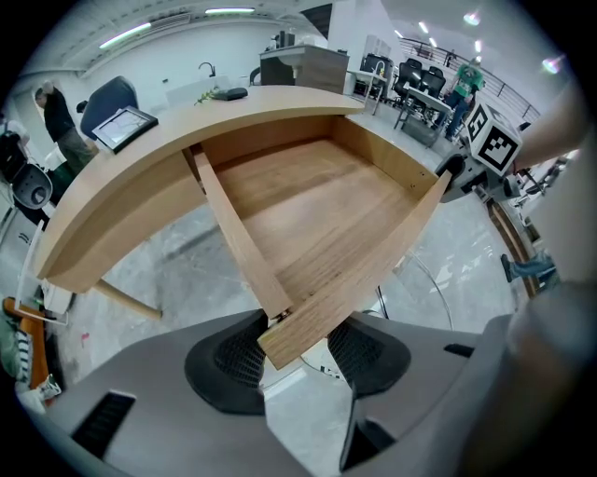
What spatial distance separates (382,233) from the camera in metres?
0.167

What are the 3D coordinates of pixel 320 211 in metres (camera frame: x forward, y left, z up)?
(0.181, -0.030, 0.038)

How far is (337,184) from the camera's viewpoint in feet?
0.691

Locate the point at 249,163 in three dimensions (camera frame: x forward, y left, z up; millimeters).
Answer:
(222, 84, 135)

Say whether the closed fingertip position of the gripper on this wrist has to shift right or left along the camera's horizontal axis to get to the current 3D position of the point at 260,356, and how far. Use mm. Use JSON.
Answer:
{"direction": "left", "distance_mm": 38}

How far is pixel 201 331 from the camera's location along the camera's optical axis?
63 mm

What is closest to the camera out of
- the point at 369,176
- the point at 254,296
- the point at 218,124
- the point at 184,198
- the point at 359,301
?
the point at 359,301

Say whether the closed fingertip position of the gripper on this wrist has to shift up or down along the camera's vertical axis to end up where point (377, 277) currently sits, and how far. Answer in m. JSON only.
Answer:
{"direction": "up", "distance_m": 0.025}

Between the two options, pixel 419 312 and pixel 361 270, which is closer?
pixel 361 270

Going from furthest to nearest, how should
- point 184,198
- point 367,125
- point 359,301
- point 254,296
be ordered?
point 367,125, point 254,296, point 184,198, point 359,301

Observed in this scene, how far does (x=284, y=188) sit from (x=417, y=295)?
0.698 meters

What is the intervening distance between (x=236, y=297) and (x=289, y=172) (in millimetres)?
428

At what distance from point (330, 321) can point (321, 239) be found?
0.094 metres

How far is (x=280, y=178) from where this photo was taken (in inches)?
8.16

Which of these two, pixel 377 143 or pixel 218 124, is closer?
pixel 218 124

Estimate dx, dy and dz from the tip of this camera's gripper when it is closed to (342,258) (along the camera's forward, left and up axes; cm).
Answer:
(4.3, -4.3, 3.2)

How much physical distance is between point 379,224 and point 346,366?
0.547 feet

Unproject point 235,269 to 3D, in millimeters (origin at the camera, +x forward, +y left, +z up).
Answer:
(484, 227, -111)

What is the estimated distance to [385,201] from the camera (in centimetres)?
20.1

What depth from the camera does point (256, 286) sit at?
3.62 inches

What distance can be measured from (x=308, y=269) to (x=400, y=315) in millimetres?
568

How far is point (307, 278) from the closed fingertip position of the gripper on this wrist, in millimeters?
36

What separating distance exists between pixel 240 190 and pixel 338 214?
0.143m

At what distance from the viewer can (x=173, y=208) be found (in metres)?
0.189

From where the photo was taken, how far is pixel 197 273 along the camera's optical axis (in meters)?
0.459

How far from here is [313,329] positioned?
7.9 cm

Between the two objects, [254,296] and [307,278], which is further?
[254,296]
